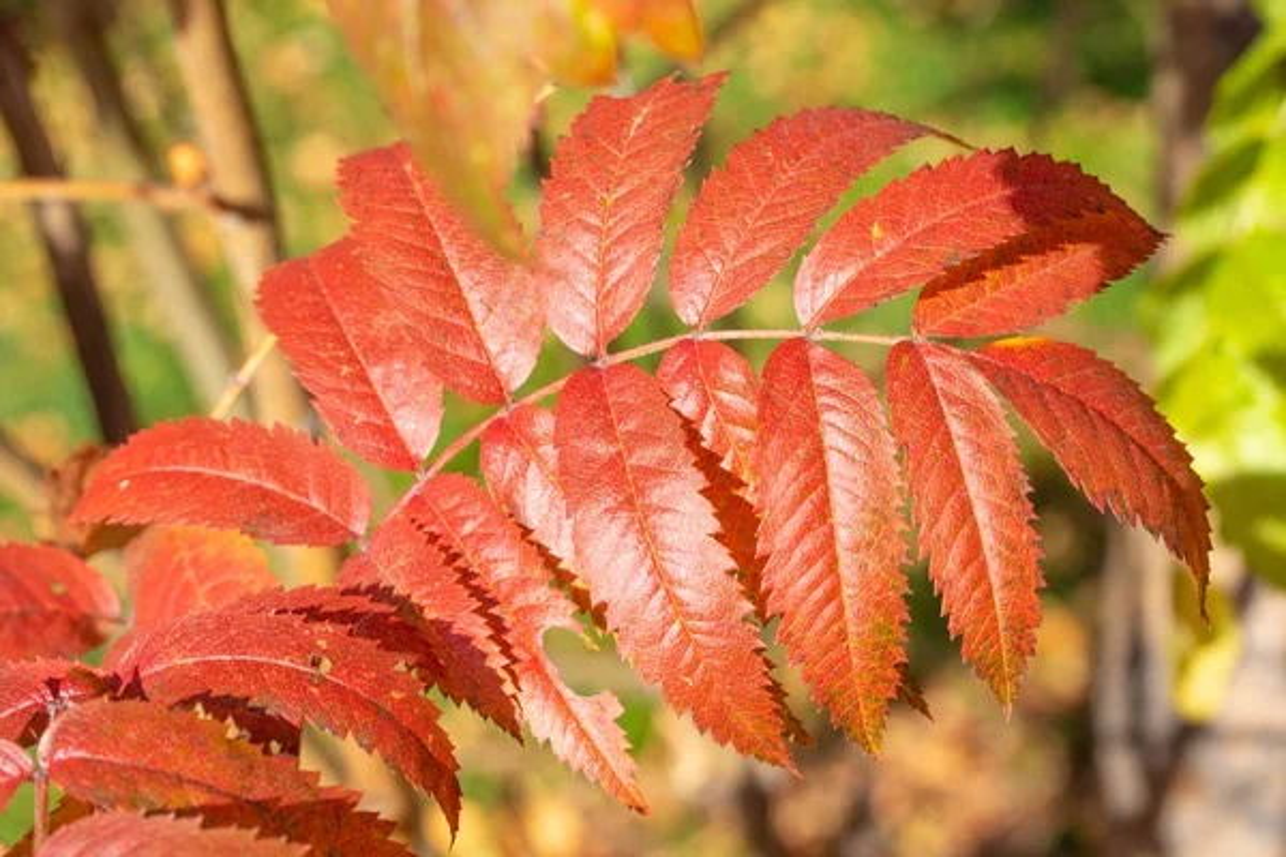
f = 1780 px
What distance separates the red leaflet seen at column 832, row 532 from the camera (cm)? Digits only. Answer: 21.7
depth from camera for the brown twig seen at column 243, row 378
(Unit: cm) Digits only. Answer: 26.7
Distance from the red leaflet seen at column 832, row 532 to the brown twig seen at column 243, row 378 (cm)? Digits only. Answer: 9.9
